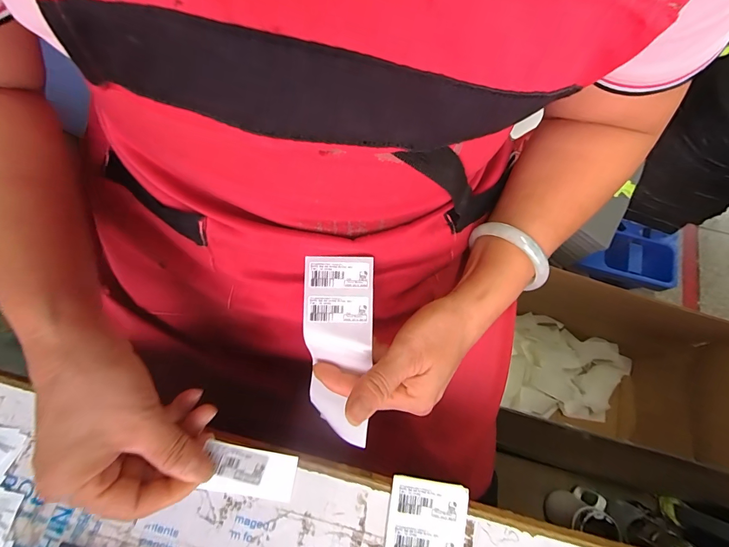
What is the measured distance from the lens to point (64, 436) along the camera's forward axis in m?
0.19

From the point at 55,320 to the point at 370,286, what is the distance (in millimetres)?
192

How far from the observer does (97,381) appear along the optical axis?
19.4cm

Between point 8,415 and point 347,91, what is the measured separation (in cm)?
34.7

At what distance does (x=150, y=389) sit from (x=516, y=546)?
0.28 meters

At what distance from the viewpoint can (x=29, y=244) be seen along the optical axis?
0.21 meters

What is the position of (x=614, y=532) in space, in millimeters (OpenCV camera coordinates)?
(452, 467, 625)

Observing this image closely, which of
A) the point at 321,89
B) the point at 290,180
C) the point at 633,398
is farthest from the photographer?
the point at 633,398

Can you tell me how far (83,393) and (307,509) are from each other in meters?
0.17

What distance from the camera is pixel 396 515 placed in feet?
0.82

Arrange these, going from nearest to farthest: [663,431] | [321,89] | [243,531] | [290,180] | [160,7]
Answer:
[160,7] < [321,89] < [290,180] < [243,531] < [663,431]

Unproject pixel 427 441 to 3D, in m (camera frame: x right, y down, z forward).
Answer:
(0.066, 0.175, 0.359)

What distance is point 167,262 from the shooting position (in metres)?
0.30

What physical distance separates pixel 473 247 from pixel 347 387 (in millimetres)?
160

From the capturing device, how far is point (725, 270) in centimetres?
110.3

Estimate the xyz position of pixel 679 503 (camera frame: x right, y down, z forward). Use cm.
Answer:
(68.9, 50.3, 75.5)

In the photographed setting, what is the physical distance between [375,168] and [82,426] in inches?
8.71

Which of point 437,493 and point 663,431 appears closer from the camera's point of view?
point 437,493

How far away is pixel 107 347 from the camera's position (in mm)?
206

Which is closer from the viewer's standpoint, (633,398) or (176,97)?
(176,97)

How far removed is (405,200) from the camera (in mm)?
251

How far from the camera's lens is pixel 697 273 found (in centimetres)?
110.5

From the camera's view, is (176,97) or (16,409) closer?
(176,97)
